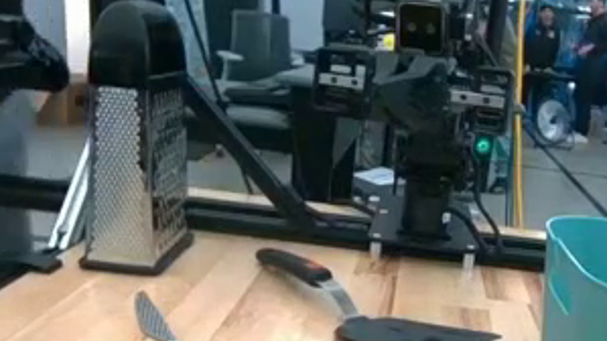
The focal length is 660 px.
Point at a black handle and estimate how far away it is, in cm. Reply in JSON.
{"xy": [275, 258], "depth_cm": 65.6}
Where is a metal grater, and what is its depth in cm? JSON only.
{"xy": [139, 236], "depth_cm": 61.7}
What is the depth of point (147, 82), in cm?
57.6
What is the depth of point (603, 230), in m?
0.531
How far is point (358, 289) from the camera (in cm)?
65.1
